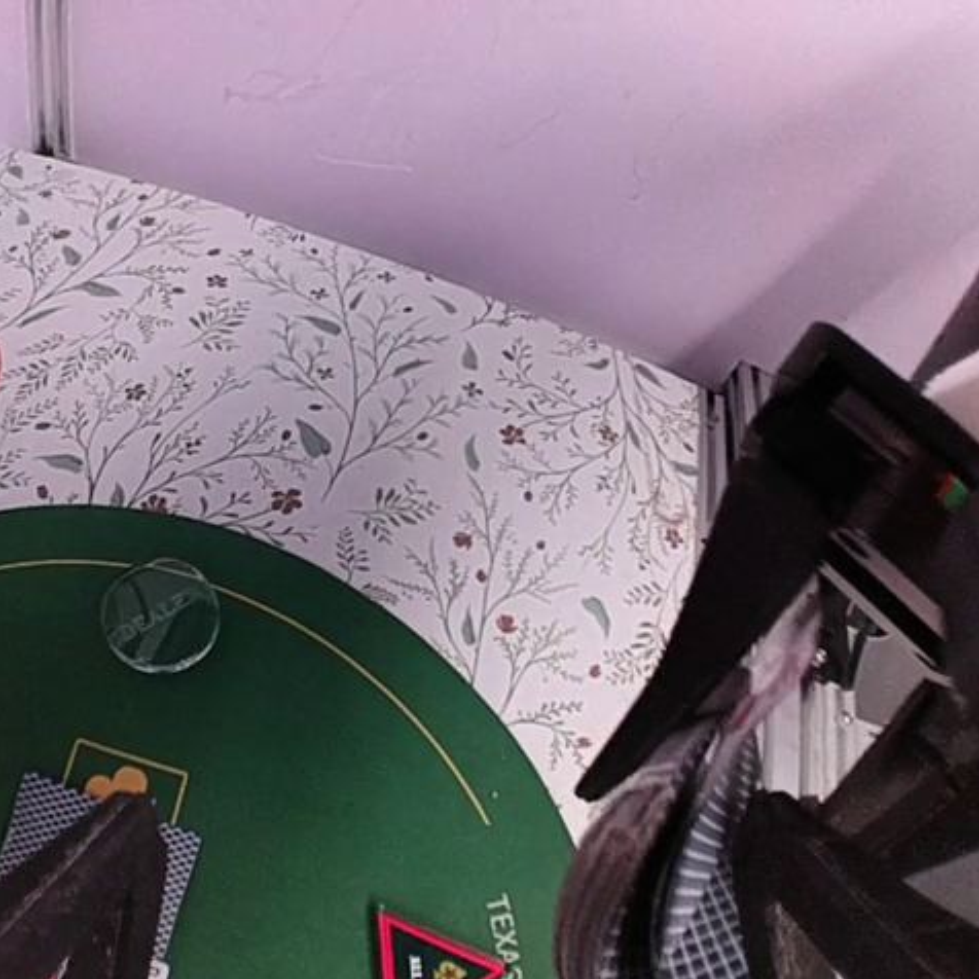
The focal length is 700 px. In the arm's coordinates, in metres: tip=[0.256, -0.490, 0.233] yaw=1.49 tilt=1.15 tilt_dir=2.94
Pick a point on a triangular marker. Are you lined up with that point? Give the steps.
Triangular marker: at (418, 957)
Spot straight below the gripper: (316, 922)
Error right in the image ≈ 0.044 m
Error up in the image ≈ -0.013 m
Image right, in the arm's axes = (cos(yaw), sin(yaw)) = (cos(1.49), sin(1.49)) = (0.081, 0.997)
Image up, in the arm's axes = (-sin(yaw), cos(yaw)) = (-0.997, 0.081)
Move = error right × image right + error up × image up = 0.044 × (0.081, 0.997) + (-0.013) × (-0.997, 0.081) = (0.017, 0.043) m
Goal = tip + move = (0.256, -0.490) + (0.017, 0.043) = (0.273, -0.447) m
Length of the move = √(0.017² + 0.043²) = 0.046 m
Lined up (within 0.02 m)? 0.046 ≥ 0.02, so no
